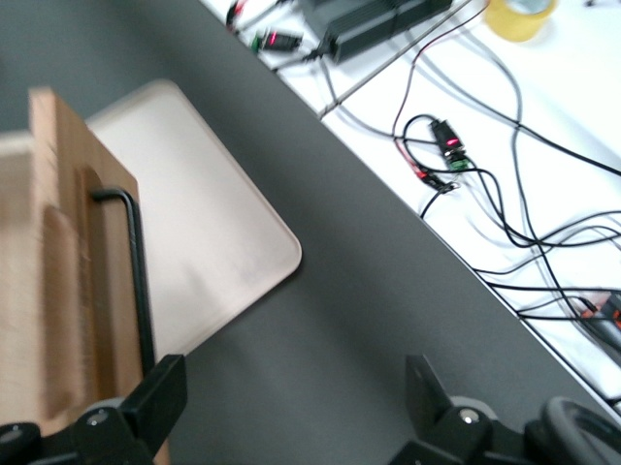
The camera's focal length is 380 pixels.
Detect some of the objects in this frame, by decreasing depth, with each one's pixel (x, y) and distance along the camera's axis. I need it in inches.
black cable: [323, 48]; 25.0 in
black power adapter: [349, 27]; 24.1 in
black cable connector: [453, 151]; 22.9 in
black cable connector: [428, 177]; 22.9 in
beige tray: [214, 245]; 21.4 in

